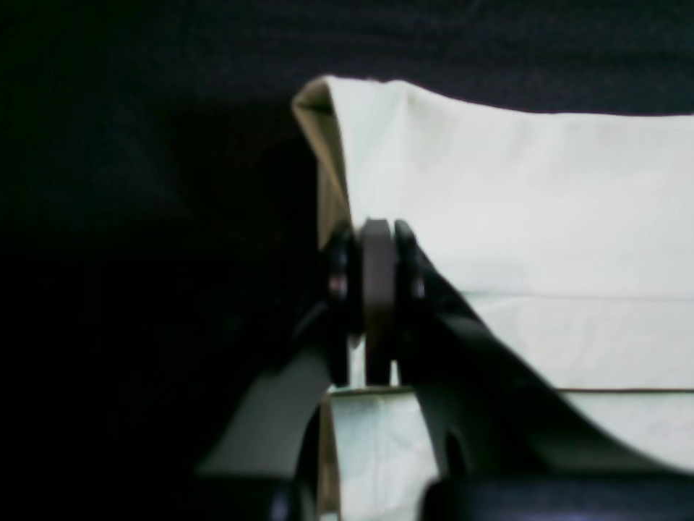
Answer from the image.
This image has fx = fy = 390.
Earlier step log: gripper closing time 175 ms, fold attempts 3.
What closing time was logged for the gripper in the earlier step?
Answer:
175 ms
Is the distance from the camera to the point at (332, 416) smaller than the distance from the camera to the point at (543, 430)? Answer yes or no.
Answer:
No
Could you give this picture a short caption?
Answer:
A gripper reaches toward the edge of a folded pale cloth.
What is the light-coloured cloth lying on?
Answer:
A dark, black-looking surface
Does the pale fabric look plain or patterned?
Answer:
Plain
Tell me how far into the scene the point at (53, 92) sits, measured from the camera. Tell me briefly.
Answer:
5.6 inches, roughly.
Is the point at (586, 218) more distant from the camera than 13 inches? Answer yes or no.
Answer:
No
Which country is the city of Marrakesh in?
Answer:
Morocco
